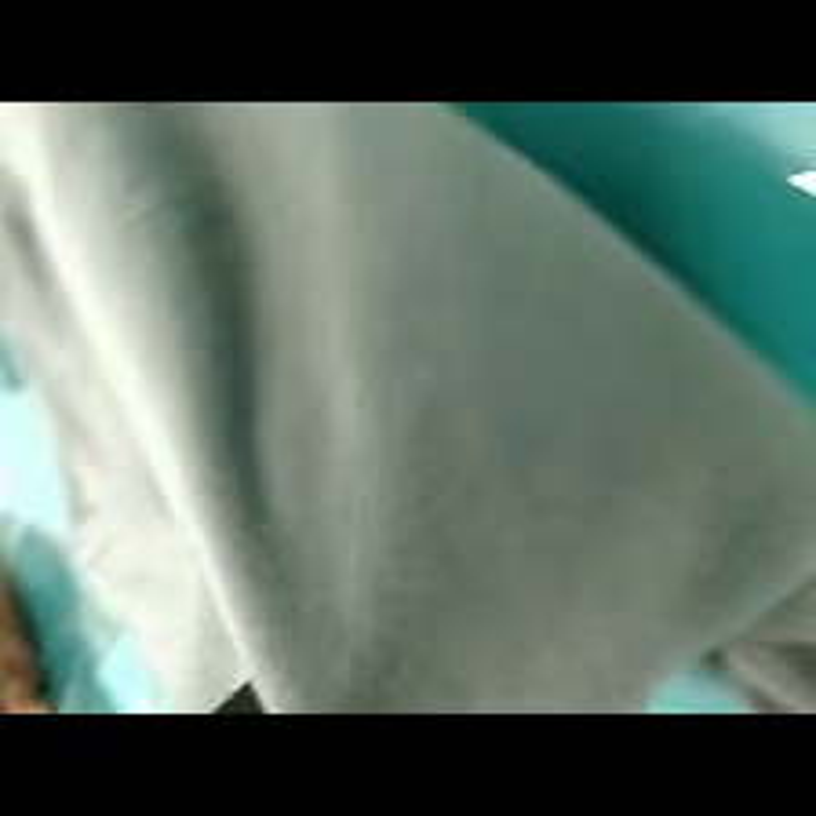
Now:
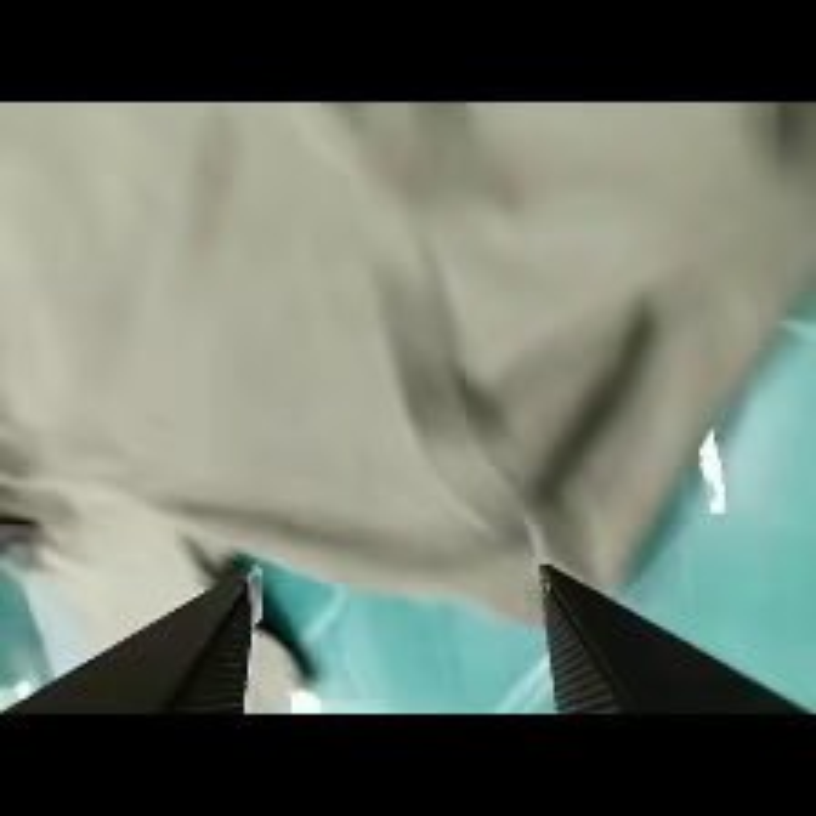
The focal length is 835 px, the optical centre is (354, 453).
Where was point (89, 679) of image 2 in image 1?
on the gripper
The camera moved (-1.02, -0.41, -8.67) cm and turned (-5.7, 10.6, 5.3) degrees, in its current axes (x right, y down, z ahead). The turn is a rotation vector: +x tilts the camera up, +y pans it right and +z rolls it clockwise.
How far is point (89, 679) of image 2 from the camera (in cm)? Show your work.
In image 1: it moves with the camera, so can't triangulate
Estimated depth ≈ 13.9 cm
